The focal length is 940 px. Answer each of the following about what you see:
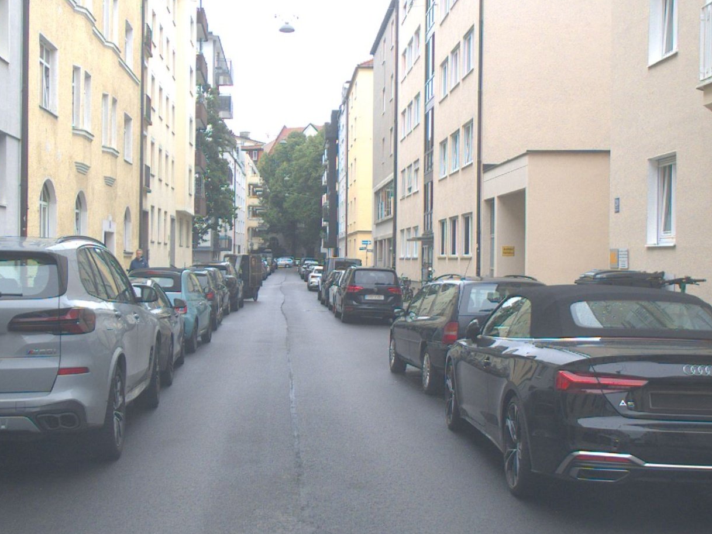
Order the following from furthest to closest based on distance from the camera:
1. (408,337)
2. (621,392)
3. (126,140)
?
(126,140), (408,337), (621,392)

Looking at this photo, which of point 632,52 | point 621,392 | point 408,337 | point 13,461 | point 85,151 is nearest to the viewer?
point 621,392

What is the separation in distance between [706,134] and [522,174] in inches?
387

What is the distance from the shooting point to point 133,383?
8216mm

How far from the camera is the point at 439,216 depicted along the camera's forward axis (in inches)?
1397

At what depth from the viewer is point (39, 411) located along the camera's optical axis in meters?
6.57

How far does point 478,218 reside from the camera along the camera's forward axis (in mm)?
28761

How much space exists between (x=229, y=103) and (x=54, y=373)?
7273 cm

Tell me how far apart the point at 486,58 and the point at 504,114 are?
64.9 inches

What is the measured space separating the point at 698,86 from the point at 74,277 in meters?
10.3

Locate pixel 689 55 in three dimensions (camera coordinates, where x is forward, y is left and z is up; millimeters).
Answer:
(14274, -4915, 2978)

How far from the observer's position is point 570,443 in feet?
18.9

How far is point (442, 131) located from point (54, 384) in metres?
29.5

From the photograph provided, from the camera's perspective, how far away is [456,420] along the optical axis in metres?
9.34

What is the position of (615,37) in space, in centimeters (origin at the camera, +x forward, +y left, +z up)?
(1723, -464, 393)

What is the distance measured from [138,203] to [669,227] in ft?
82.9

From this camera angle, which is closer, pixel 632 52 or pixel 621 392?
pixel 621 392

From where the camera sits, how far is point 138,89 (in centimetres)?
3653

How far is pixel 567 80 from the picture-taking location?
27.8 meters

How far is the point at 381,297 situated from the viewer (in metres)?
27.5

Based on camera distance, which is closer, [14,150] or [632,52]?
[632,52]

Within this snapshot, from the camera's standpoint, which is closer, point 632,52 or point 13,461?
point 13,461

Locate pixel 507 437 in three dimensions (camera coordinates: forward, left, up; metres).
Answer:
(7.07, -1.11, -1.20)
